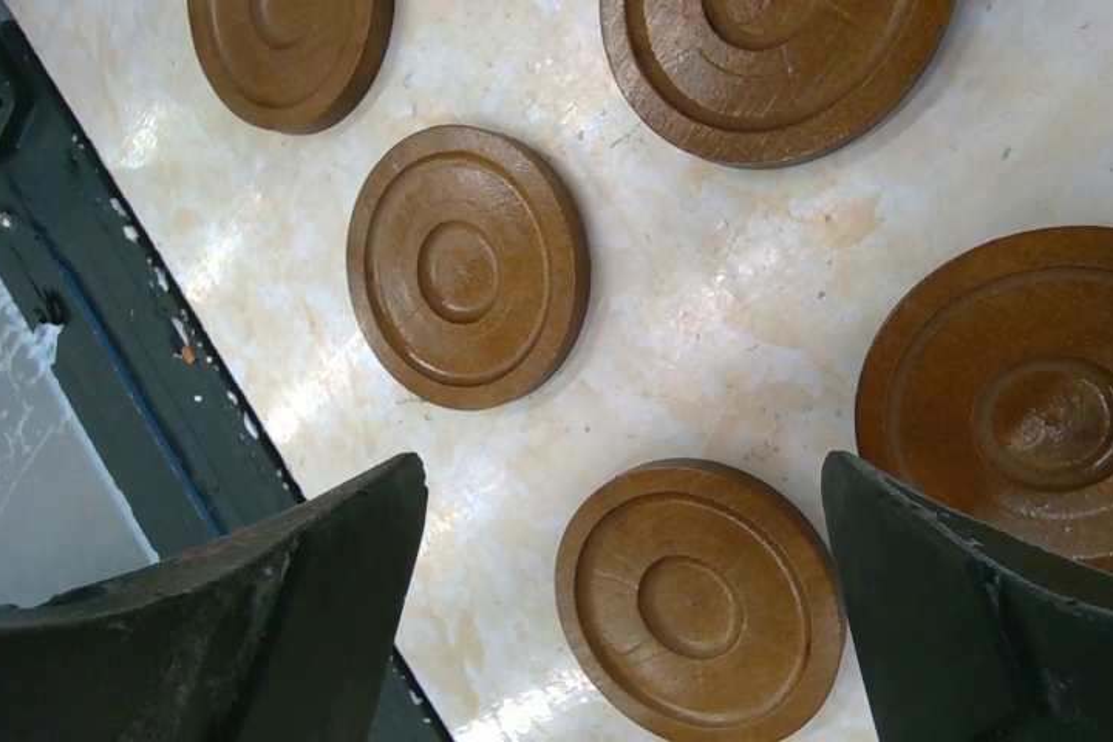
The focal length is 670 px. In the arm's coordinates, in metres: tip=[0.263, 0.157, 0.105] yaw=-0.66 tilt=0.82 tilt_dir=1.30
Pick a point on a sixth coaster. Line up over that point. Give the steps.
Sixth coaster: pixel (1076, 399)
Spot straight below the gripper: (728, 403)
Gap right in the picture ≈ 0.103 m
Gap up in the picture ≈ 0.009 m
Picture right, in the arm's axes = (cos(yaw), sin(yaw)) = (cos(-0.66), sin(-0.66)) = (0.790, -0.613)
Picture up, in the arm's axes = (-sin(yaw), cos(yaw)) = (0.613, 0.790)
Move = gap right × picture right + gap up × picture up = 0.103 × (0.790, -0.613) + 0.009 × (0.613, 0.790) = (0.087, -0.056) m
Goal = tip + move = (0.263, 0.157) + (0.087, -0.056) = (0.350, 0.101) m
Length of the move = √(0.087² + (-0.056)²) = 0.103 m
Lined up already (within 0.02 m)? 0.103 ≥ 0.02, so no
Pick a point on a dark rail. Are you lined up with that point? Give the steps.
Dark rail: pixel (124, 402)
Spot straight below the gripper: (728, 403)
Gap right in the picture ≈ -0.346 m
Gap up in the picture ≈ -0.024 m
Picture right, in the arm's axes = (cos(yaw), sin(yaw)) = (cos(-0.66), sin(-0.66)) = (0.790, -0.613)
Picture up, in the arm's axes = (-sin(yaw), cos(yaw)) = (0.613, 0.790)
Move = gap right × picture right + gap up × picture up = -0.346 × (0.790, -0.613) + (-0.024) × (0.613, 0.790) = (-0.288, 0.193) m
Goal = tip + move = (0.263, 0.157) + (-0.288, 0.193) = (-0.025, 0.350) m
Length of the move = √((-0.288)² + 0.193²) = 0.347 m
Lined up (within 0.02 m)? 0.347 ≥ 0.02, so no
